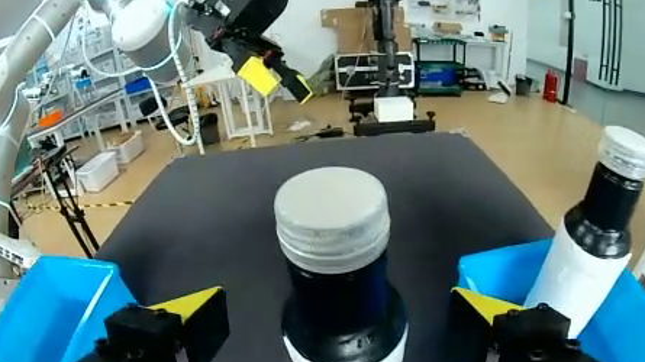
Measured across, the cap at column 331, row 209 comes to 3.6 cm.
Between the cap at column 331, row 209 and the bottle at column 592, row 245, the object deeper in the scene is the bottle.
